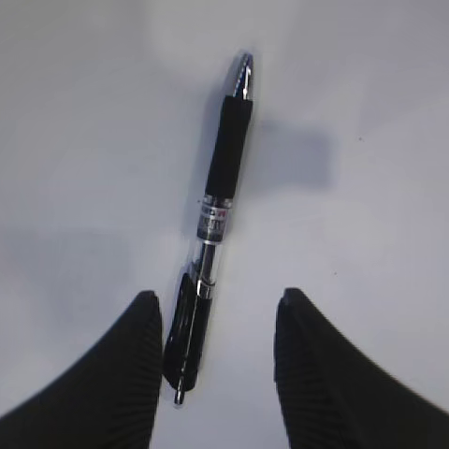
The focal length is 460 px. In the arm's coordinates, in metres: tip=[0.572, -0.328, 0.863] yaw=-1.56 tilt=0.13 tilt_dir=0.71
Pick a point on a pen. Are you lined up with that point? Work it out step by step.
Pen: pixel (197, 282)
Where the gripper would land: (226, 220)
Error right in the picture ≈ -0.011 m
Error up in the picture ≈ -0.027 m
Picture right, in the arm's axes = (cos(yaw), sin(yaw)) = (cos(-1.56), sin(-1.56)) = (0.011, -1.000)
Picture up, in the arm's axes = (-sin(yaw), cos(yaw)) = (1.000, 0.011)
Move = error right × picture right + error up × picture up = -0.011 × (0.011, -1.000) + (-0.027) × (1.000, 0.011) = (-0.027, 0.011) m
Goal = tip + move = (0.572, -0.328) + (-0.027, 0.011) = (0.545, -0.317) m
Length of the move = √((-0.027)² + 0.011²) = 0.029 m
Lined up (within 0.02 m)? 0.029 ≥ 0.02, so no
